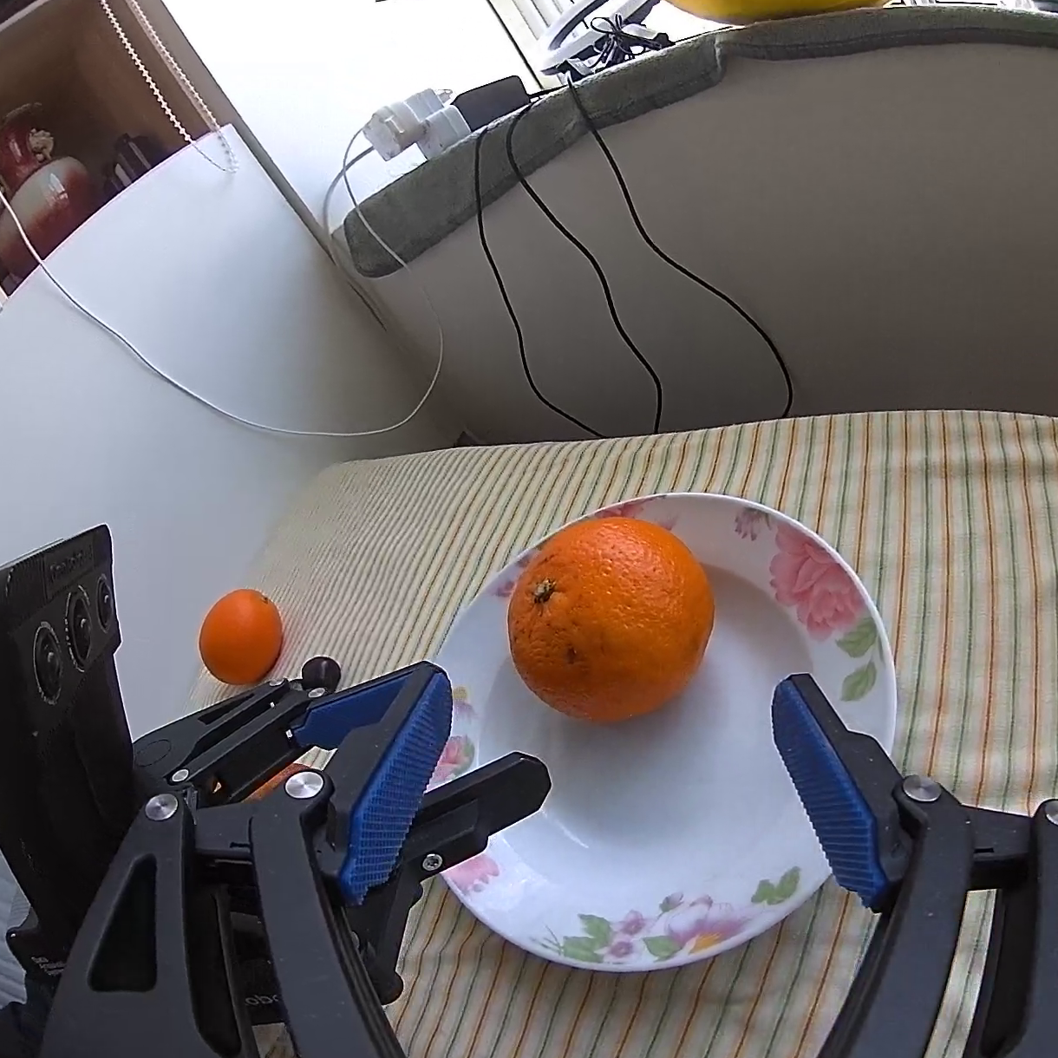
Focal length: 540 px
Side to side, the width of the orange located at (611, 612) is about 7 cm.
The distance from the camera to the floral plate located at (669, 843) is 16 cm.
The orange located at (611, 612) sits 16 cm from the camera.
